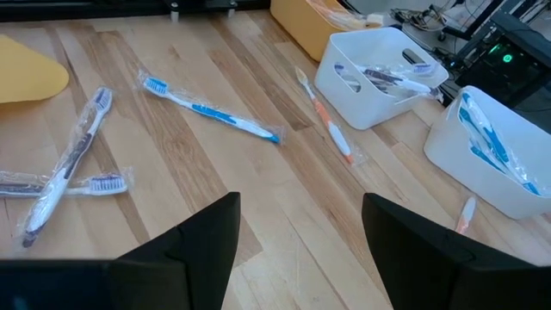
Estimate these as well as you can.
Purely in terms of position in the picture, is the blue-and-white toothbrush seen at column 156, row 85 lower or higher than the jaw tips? higher
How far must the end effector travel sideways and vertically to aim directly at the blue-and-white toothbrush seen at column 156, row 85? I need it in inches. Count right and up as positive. -6, 1
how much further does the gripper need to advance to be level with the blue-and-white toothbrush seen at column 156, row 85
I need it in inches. 10
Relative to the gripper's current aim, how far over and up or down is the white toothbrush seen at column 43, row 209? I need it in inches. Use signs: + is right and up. -8, -3
